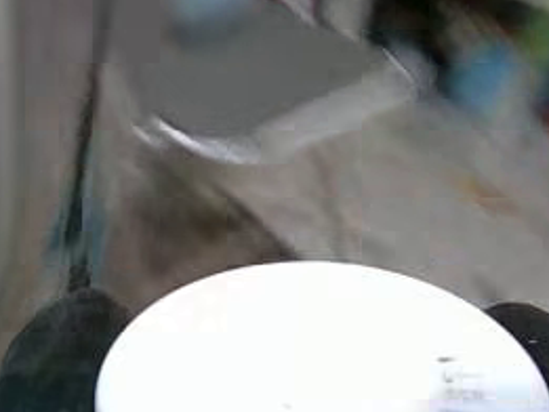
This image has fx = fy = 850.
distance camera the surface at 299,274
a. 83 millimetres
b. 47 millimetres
a. 83 millimetres
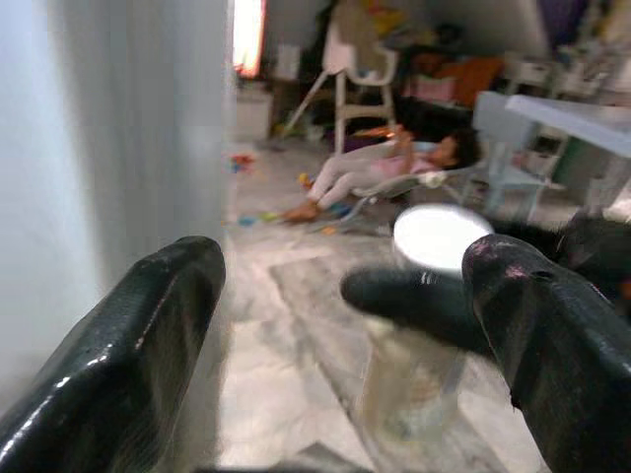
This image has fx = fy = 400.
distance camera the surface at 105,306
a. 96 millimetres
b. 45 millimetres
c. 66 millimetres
c. 66 millimetres
